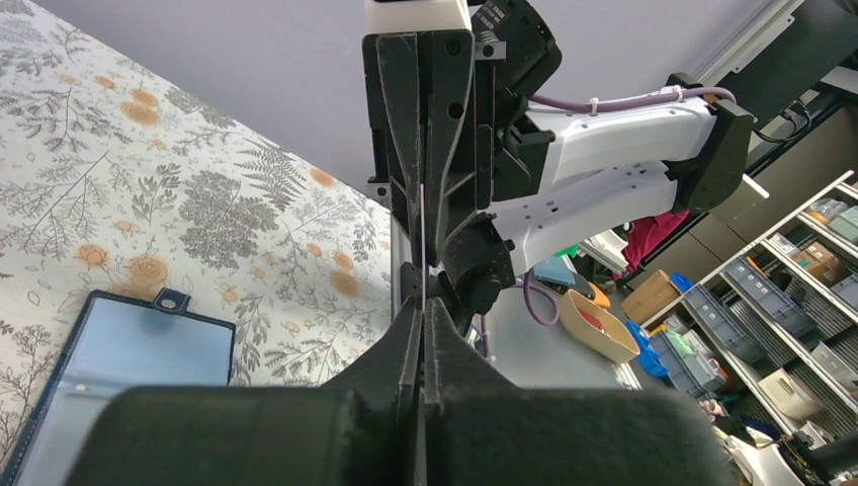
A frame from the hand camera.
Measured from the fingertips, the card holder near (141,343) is 9.9 in away.
